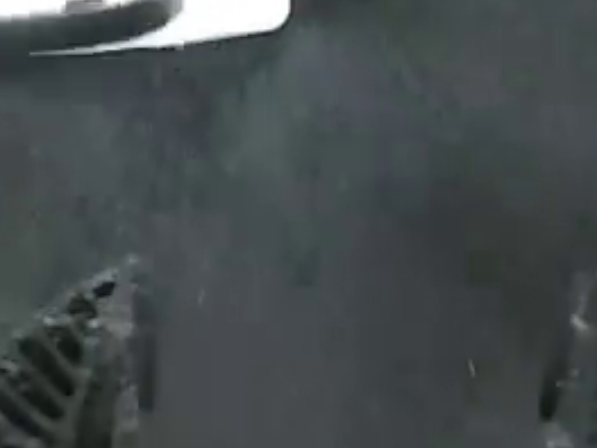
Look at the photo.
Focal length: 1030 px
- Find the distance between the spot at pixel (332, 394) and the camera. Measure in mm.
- Somewhere near 204 millimetres.
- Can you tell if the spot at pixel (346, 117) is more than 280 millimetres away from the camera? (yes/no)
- no
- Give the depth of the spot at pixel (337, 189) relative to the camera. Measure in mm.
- Roughly 187 millimetres from the viewpoint.
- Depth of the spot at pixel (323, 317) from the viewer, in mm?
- It's roughly 197 millimetres from the lens.
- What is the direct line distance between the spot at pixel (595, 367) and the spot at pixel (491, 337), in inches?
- That's roughly 3.6 inches.
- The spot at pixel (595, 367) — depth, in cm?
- 11.2 centimetres, roughly.
